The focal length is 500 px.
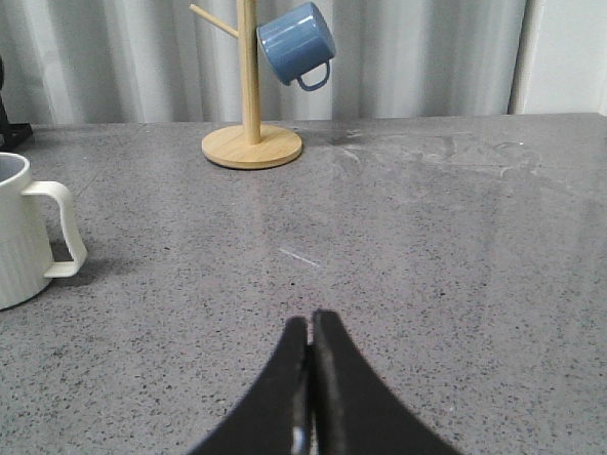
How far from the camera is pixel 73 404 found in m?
0.30

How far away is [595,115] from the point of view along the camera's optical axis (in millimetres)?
745

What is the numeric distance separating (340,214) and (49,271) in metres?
0.26

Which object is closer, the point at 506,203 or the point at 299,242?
the point at 299,242

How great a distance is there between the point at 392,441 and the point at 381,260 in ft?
1.18

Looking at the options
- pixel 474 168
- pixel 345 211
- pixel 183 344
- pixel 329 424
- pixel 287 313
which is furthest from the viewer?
pixel 474 168

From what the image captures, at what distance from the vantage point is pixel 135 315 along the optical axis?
0.37 m

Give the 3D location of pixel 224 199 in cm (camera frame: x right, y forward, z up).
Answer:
(-8.3, 52.9, 3.0)

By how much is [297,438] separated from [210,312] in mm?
307

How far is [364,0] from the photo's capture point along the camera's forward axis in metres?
0.70

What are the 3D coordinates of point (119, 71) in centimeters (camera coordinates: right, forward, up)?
(-26.8, 73.9, 22.8)

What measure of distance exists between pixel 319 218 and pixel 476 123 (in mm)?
362

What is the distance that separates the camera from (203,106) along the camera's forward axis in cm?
76.6

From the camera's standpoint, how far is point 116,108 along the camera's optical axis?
0.76 metres

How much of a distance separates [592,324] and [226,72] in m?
0.57

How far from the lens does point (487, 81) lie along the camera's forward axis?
74.9 centimetres

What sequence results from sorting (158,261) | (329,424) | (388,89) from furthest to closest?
(388,89)
(158,261)
(329,424)

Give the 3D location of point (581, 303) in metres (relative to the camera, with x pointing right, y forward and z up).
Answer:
(0.201, 0.368, -0.055)

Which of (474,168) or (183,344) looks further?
(474,168)

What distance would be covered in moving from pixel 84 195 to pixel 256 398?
0.52 m

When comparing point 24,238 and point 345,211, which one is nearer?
point 24,238

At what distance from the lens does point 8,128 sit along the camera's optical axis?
0.66 metres

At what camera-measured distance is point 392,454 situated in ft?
0.21
